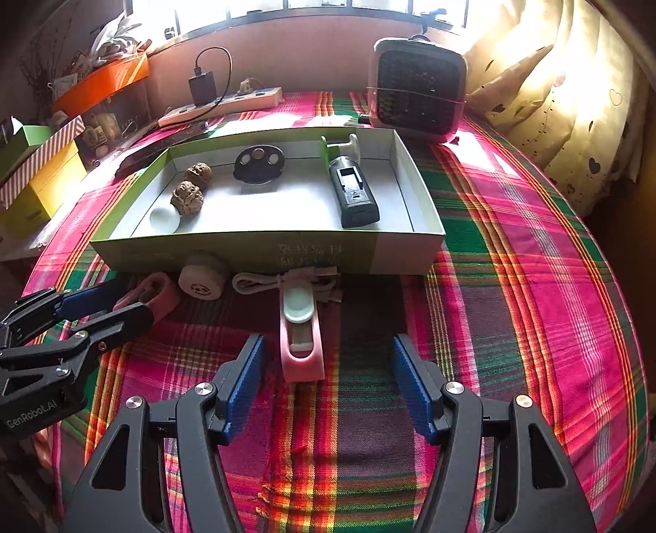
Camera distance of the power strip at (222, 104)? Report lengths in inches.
Estimated at 13.9 inches.
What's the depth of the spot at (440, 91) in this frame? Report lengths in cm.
20.4 centimeters.
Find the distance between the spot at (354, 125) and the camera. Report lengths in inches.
The spot at (354, 125) sits about 11.6 inches away.
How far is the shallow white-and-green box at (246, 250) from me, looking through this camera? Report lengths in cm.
Roughly 13.0 centimeters.
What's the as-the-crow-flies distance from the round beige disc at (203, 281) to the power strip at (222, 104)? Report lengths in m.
0.409 meters or so.
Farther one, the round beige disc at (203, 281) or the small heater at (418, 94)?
The small heater is further away.
